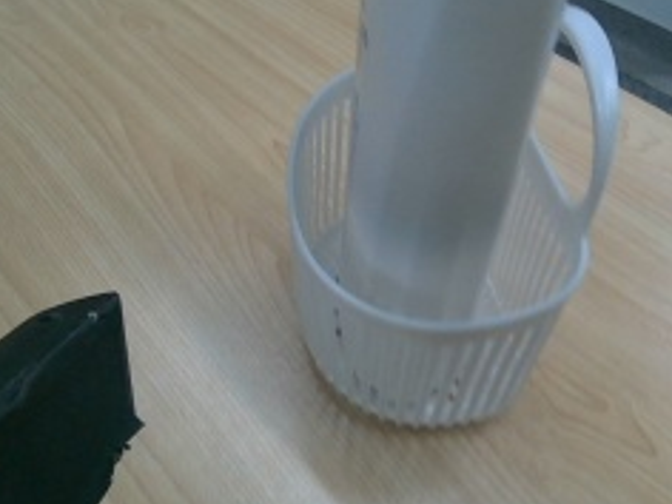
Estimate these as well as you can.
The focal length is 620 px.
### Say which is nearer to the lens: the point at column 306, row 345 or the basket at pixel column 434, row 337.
the basket at pixel column 434, row 337

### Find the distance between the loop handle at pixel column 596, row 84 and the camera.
179mm

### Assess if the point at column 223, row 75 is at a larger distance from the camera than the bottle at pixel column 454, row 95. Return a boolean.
true

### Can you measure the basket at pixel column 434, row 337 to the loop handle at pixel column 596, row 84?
91mm

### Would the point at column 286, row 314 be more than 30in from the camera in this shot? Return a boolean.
false

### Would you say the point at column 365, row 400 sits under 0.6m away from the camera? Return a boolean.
true

